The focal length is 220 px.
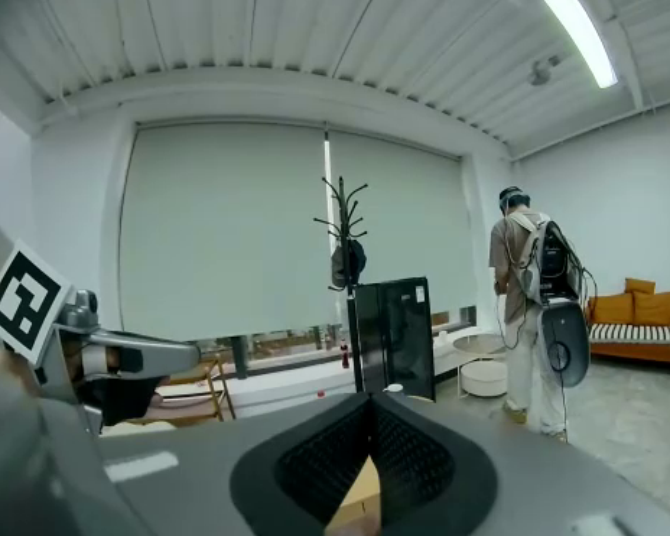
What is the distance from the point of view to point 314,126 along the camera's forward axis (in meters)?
1.790

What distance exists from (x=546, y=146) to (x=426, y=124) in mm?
1690

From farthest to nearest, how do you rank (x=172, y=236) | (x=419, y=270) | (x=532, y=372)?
(x=419, y=270), (x=172, y=236), (x=532, y=372)

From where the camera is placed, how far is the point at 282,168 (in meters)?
1.707

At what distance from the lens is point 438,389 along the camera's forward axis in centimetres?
160.2

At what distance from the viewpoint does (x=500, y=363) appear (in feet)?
4.776

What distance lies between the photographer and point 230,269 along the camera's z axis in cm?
154.8

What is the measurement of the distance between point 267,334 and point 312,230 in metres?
0.904

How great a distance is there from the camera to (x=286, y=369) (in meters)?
1.660

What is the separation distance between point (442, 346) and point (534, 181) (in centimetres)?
252.4

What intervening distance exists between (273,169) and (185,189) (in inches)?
26.96

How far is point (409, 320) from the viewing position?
49.96 inches

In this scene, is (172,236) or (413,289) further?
(172,236)

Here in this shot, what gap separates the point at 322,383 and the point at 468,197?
243.7 cm

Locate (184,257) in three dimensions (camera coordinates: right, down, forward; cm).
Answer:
(-108.3, -8.3, 146.3)

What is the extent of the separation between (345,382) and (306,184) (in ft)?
5.143

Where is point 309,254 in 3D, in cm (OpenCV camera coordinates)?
(-19.6, -10.1, 171.3)

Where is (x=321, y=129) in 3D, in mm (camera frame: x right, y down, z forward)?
(-155, -1240, 1825)

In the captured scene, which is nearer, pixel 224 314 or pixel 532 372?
pixel 532 372

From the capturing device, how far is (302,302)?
1667 mm

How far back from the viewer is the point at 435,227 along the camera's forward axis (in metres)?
2.039

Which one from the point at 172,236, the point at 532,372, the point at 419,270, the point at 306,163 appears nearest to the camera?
the point at 532,372

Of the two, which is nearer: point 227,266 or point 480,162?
point 227,266
